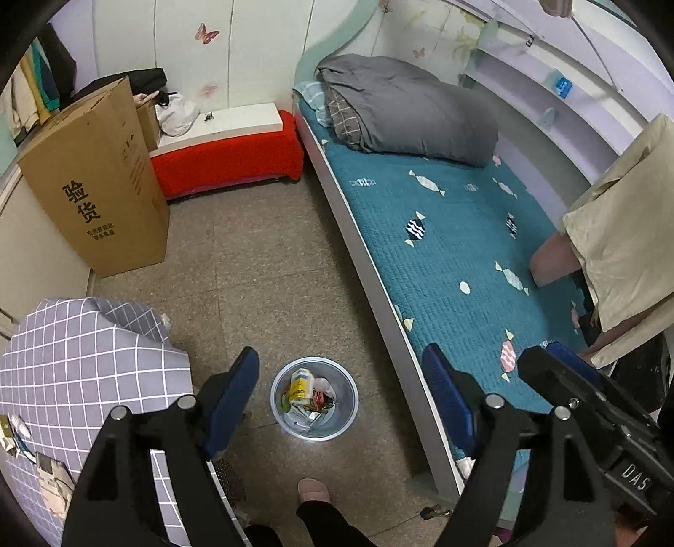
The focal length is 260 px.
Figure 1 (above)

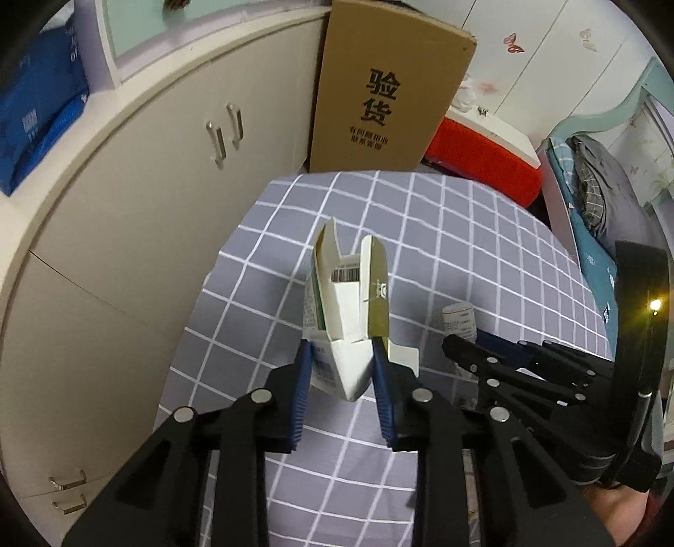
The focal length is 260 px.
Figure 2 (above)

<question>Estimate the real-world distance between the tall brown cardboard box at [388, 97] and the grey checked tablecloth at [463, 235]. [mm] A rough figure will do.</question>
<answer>720 mm</answer>
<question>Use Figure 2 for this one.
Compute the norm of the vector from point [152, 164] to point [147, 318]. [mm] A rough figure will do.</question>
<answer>289 mm</answer>
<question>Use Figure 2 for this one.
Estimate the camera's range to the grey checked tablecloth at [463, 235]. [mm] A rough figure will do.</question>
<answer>245 mm</answer>
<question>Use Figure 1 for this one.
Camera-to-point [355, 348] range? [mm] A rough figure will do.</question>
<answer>1020 mm</answer>
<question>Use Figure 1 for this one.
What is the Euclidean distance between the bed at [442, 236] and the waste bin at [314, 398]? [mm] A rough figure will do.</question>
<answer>715 mm</answer>
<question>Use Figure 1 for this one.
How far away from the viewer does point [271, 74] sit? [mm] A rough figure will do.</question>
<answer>1048 mm</answer>
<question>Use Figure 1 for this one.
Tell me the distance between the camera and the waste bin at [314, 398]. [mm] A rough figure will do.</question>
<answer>843 mm</answer>
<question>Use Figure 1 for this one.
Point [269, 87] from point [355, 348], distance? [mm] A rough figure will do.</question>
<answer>1437 mm</answer>
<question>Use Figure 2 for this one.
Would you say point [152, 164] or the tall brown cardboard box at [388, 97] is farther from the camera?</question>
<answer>the tall brown cardboard box at [388, 97]</answer>
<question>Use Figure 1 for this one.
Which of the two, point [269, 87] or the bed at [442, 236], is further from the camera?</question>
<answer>point [269, 87]</answer>
